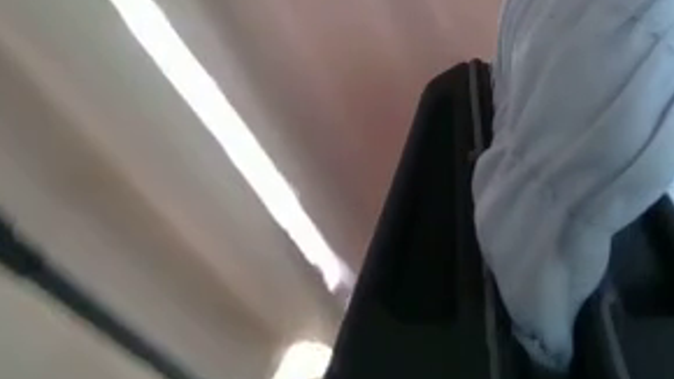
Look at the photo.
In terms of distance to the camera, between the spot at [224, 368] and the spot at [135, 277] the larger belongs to the spot at [224, 368].
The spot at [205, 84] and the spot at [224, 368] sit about 564 mm from each other.
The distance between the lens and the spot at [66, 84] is 767 mm.
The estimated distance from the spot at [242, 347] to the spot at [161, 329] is 197 mm.
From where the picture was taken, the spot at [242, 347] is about 1209 mm away.
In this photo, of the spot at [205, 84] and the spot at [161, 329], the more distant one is the spot at [161, 329].
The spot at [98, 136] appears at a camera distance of 839 mm.
